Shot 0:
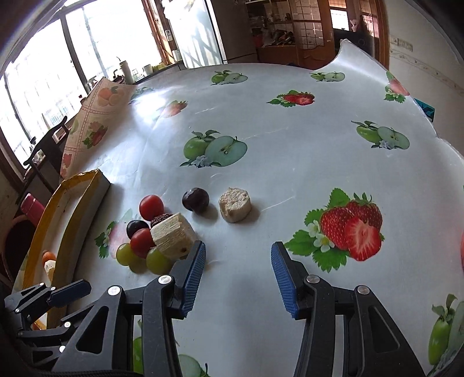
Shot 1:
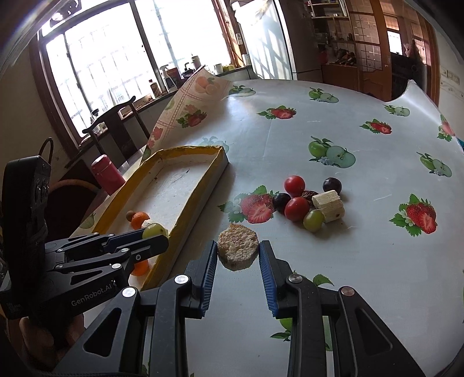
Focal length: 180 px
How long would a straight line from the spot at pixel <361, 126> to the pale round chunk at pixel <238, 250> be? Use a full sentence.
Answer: The direct distance between the spot at pixel <361, 126> and the pale round chunk at pixel <238, 250> works out to 0.400 m.
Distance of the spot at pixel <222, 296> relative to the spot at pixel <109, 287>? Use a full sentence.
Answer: The distance of the spot at pixel <109, 287> from the spot at pixel <222, 296> is about 0.117 m.
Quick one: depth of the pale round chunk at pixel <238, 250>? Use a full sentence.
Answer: The z-distance from the camera to the pale round chunk at pixel <238, 250> is 0.111 m.
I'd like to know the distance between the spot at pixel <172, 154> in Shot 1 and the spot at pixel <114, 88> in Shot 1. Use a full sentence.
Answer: A straight line from the spot at pixel <172, 154> in Shot 1 to the spot at pixel <114, 88> in Shot 1 would be 1.306 m long.
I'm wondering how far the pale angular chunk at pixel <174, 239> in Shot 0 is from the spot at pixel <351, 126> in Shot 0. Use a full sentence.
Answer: The Euclidean distance from the spot at pixel <351, 126> in Shot 0 to the pale angular chunk at pixel <174, 239> in Shot 0 measures 0.265 m.
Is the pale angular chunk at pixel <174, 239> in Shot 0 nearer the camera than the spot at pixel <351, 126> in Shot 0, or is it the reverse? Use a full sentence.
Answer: Depth-wise, of the pale angular chunk at pixel <174, 239> in Shot 0 and the spot at pixel <351, 126> in Shot 0, the nearer is the pale angular chunk at pixel <174, 239> in Shot 0.
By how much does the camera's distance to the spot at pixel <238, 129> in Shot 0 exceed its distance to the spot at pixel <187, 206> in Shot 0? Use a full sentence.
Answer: Relative to the spot at pixel <187, 206> in Shot 0, the spot at pixel <238, 129> in Shot 0 is further back by 0.073 m.
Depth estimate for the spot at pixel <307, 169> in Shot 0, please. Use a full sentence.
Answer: Measured from the camera, the spot at pixel <307, 169> in Shot 0 is 0.178 m away.
